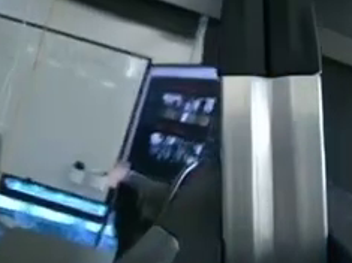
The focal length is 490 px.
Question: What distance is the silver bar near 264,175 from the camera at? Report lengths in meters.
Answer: About 0.075 meters from the camera.

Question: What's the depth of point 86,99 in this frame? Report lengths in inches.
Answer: It's about 123.8 inches away.

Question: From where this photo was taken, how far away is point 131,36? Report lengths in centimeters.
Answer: Approximately 338.2 centimeters.

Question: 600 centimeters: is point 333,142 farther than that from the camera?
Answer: No.

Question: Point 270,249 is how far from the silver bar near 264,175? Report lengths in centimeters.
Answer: They're about 1.1 centimeters apart.

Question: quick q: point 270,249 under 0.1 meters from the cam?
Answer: Yes.

